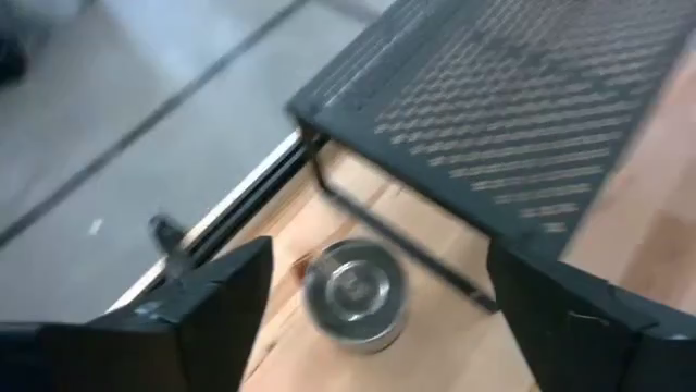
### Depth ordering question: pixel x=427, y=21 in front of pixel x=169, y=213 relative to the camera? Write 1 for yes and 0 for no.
1

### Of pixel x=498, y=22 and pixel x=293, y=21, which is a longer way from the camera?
Pixel x=293, y=21.

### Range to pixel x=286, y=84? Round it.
Maybe 1.6 m.

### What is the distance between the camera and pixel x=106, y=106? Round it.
About 1.7 m.

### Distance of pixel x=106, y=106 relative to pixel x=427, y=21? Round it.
It's about 1.9 m.

